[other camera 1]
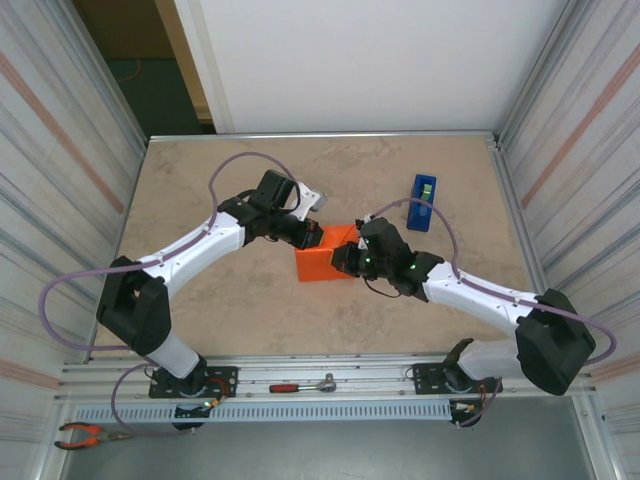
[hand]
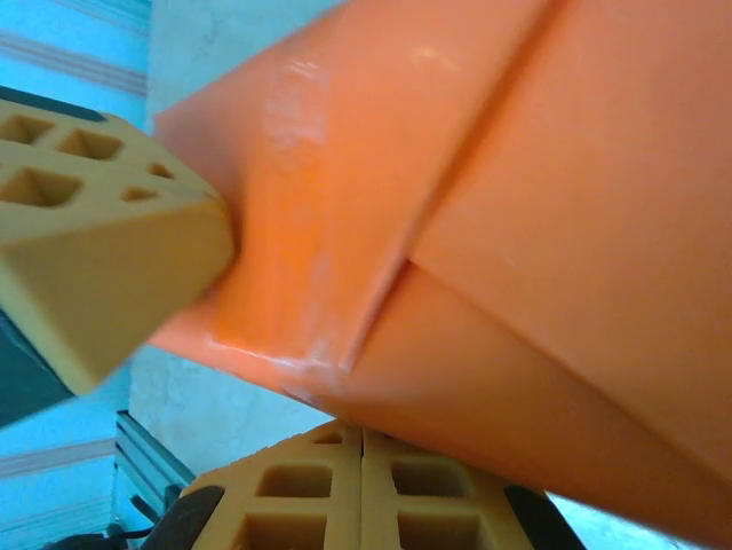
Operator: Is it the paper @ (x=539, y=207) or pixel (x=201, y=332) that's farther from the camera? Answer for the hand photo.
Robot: Pixel (x=201, y=332).
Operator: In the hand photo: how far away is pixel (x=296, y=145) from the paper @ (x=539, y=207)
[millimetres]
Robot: 44 millimetres.
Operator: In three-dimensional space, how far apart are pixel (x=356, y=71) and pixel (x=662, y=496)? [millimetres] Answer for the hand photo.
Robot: 62 millimetres.
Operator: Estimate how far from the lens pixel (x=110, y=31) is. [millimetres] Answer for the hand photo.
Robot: 611 millimetres.
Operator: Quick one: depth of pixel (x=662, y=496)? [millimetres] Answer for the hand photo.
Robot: 43 millimetres.
